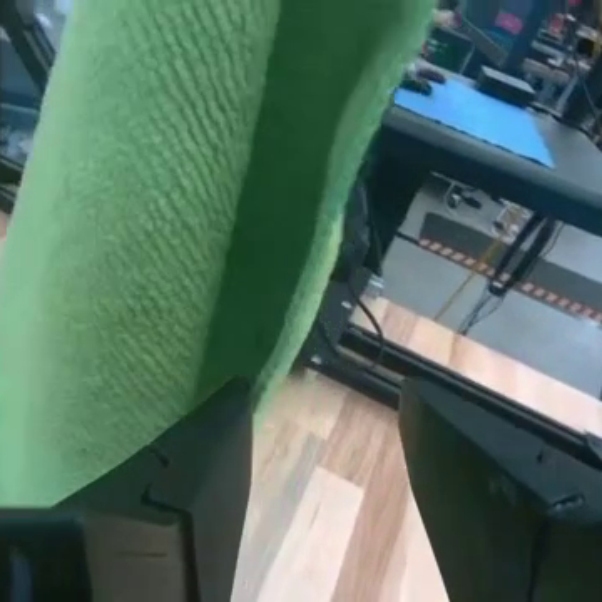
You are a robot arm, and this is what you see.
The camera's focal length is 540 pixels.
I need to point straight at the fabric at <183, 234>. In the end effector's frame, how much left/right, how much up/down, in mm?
Shift 29 millimeters left and 30 millimeters up.
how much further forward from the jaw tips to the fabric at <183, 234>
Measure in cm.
1.1 centimeters in the pointing direction.
